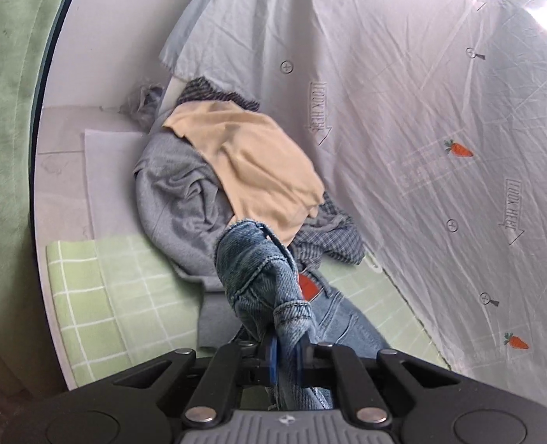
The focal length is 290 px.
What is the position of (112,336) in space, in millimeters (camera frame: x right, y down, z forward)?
(-165, 110, 243)

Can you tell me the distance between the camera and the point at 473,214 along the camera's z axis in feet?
1.80

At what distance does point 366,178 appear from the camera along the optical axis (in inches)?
25.97

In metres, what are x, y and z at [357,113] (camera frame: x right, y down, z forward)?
(0.185, -0.250, 0.605)

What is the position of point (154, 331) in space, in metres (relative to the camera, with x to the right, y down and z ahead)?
(-0.129, 0.112, 0.275)

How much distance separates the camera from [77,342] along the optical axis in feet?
0.71

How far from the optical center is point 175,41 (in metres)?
0.41

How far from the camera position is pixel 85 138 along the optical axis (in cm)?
40.1

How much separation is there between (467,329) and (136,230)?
72.4 centimetres

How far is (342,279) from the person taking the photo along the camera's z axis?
53.1 cm

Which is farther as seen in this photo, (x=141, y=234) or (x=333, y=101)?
(x=333, y=101)

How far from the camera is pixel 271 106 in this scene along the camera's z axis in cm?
61.8

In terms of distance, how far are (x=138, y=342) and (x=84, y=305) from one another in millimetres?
71

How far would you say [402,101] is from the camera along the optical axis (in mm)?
574

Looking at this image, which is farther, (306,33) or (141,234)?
(306,33)

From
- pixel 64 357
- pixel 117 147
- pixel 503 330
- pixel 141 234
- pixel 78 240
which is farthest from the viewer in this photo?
pixel 503 330

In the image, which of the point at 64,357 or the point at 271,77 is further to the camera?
the point at 271,77

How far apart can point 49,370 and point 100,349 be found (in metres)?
0.06

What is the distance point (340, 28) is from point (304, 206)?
39.0 centimetres

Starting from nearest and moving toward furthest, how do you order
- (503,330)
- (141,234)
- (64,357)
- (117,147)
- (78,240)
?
(64,357) < (78,240) < (141,234) < (117,147) < (503,330)

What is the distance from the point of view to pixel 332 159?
26.38 inches

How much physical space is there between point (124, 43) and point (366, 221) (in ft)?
2.17

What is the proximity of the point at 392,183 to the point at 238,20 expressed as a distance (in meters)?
0.48
